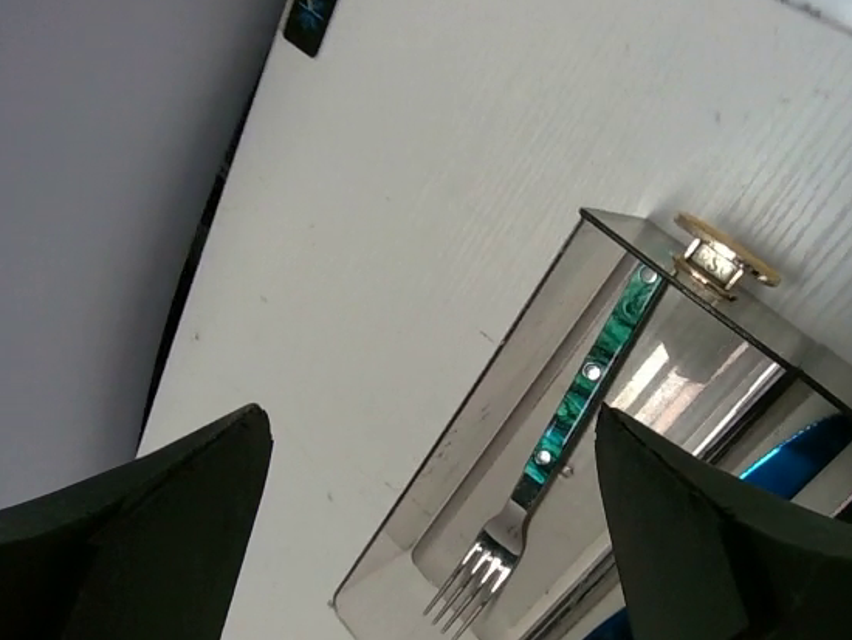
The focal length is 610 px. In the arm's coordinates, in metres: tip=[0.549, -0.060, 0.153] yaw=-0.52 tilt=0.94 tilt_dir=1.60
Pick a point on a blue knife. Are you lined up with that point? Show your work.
Blue knife: pixel (795, 461)
Spot straight below the gripper: (623, 363)
Error right in the image ≈ 0.066 m
Error up in the image ≈ -0.031 m
Image right, in the arm's axes = (cos(yaw), sin(yaw)) = (cos(-0.52), sin(-0.52)) = (0.868, -0.497)
Image up, in the arm's axes = (-sin(yaw), cos(yaw)) = (0.497, 0.868)
Move = error right × image right + error up × image up = 0.066 × (0.868, -0.497) + (-0.031) × (0.497, 0.868) = (0.042, -0.060) m
New position = tip + move = (0.549, -0.060) + (0.042, -0.060) = (0.591, -0.120) m
Distance to move = √(0.042² + (-0.060)²) = 0.073 m
Lined up (within 0.02 m)? 0.073 ≥ 0.02, so no
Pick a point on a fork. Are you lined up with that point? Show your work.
Fork: pixel (485, 566)
Spot straight below the gripper: (623, 363)
Error right in the image ≈ -0.071 m
Error up in the image ≈ -0.113 m
Image right, in the arm's axes = (cos(yaw), sin(yaw)) = (cos(-0.52), sin(-0.52)) = (0.868, -0.497)
Image up, in the arm's axes = (-sin(yaw), cos(yaw)) = (0.497, 0.868)
Move = error right × image right + error up × image up = -0.071 × (0.868, -0.497) + (-0.113) × (0.497, 0.868) = (-0.118, -0.063) m
New position = tip + move = (0.549, -0.060) + (-0.118, -0.063) = (0.431, -0.123) m
Distance to move = √((-0.118)² + (-0.063)²) = 0.134 m
Lined up (within 0.02 m)? 0.134 ≥ 0.02, so no
